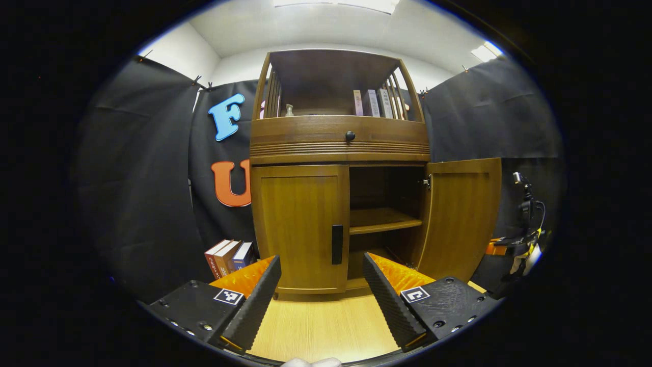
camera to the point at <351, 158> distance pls About 42cm from the camera.
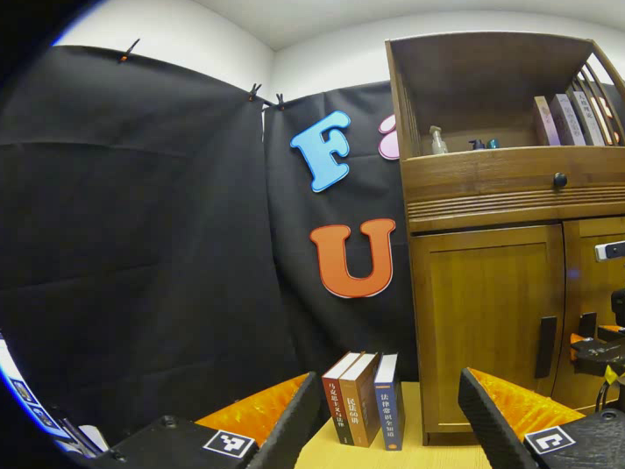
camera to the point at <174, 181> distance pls About 77cm from the camera.
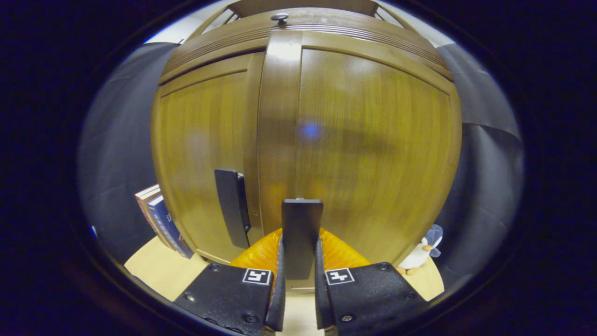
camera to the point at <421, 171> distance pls About 14cm from the camera.
